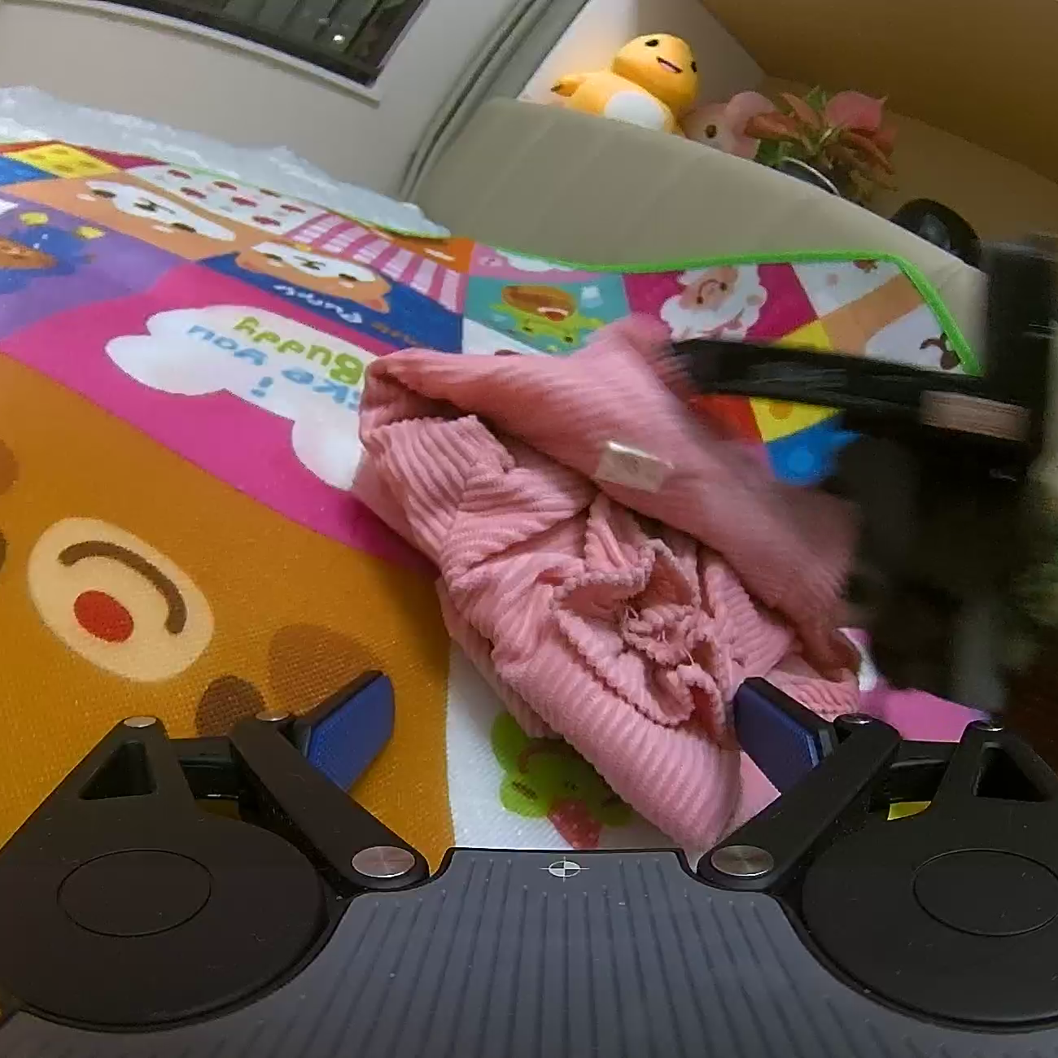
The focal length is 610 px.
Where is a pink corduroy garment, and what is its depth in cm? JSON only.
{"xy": [616, 611], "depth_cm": 14.7}
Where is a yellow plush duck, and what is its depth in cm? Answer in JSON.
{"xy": [648, 86], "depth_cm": 101.7}
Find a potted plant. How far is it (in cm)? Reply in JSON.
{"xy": [837, 145], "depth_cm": 67.2}
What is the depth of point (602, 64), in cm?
107.2
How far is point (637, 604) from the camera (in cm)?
15.1
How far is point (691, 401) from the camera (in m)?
0.178
